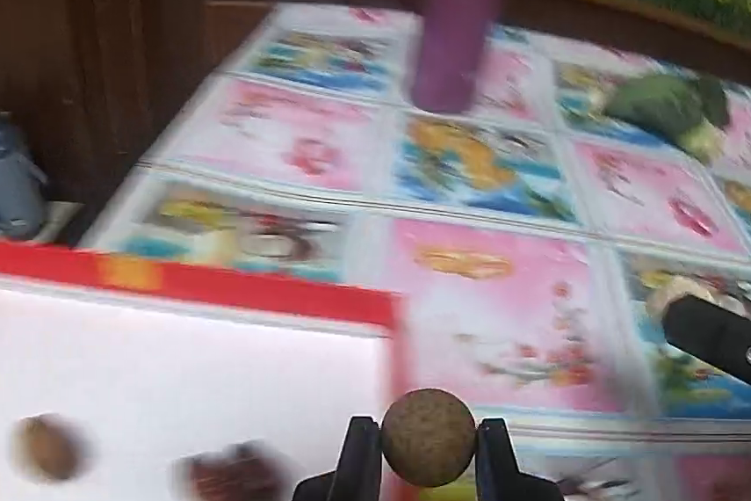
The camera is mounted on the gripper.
Tell me if the brown round fruit at <430, 430> is wider than 0.3 inches.
Answer:
Yes
Estimate depth: the brown round fruit at <430, 430>. Round it.
Answer:
5 inches
